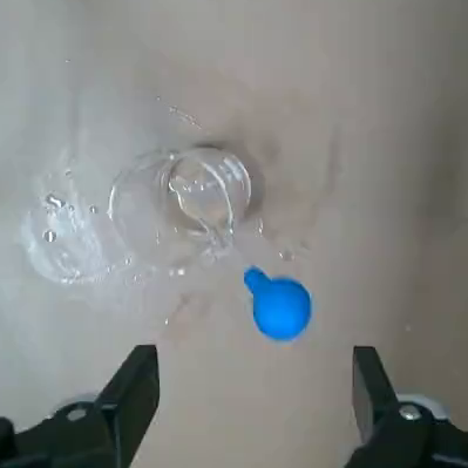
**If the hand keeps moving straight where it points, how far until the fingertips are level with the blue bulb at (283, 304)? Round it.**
Estimated 9 centimeters.

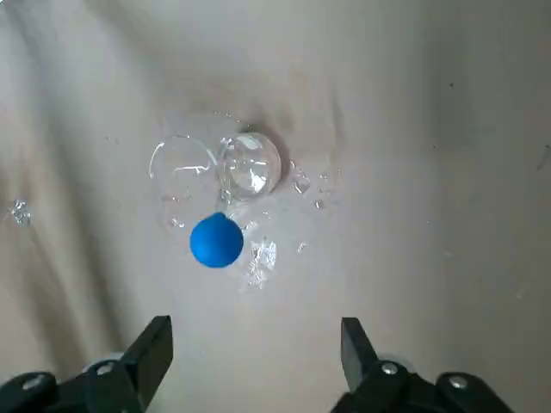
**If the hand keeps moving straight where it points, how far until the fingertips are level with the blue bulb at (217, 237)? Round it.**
Estimated 5 centimeters.

